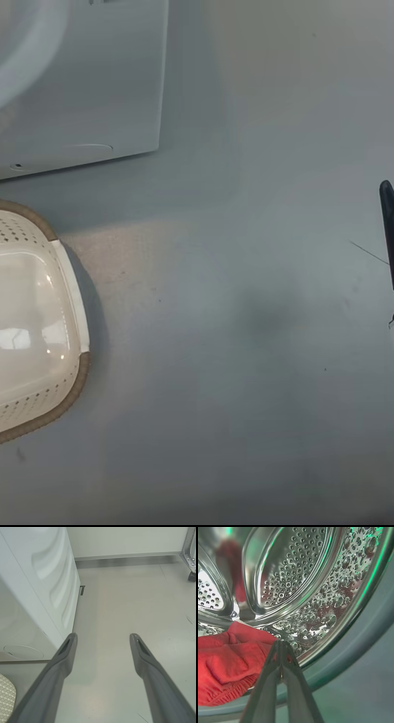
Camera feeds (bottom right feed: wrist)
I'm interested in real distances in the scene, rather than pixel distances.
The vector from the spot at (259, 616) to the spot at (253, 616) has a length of 1.6 cm.
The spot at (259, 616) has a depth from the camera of 39.3 cm.
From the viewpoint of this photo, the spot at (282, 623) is 36.7 cm away.
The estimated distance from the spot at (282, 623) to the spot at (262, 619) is 6.8 cm.
